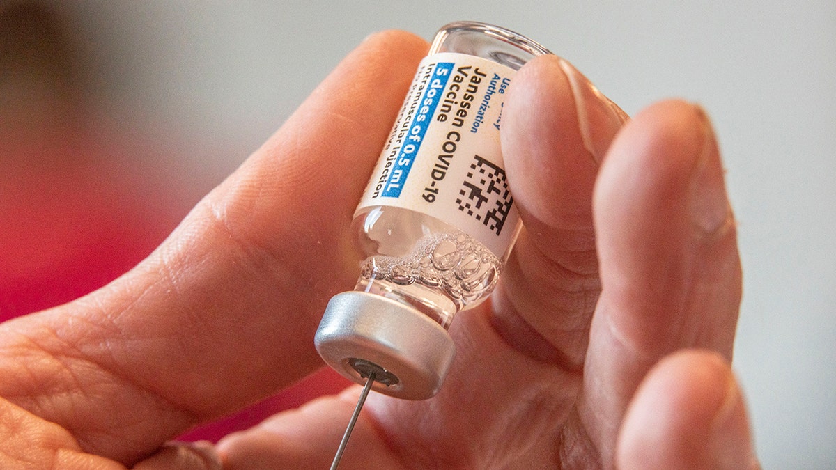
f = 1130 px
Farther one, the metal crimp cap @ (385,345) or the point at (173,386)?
point at (173,386)
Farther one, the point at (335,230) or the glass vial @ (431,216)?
point at (335,230)
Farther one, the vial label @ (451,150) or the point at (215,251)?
point at (215,251)
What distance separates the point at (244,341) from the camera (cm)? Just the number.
13.1
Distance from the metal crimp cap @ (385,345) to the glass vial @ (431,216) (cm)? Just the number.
1.3
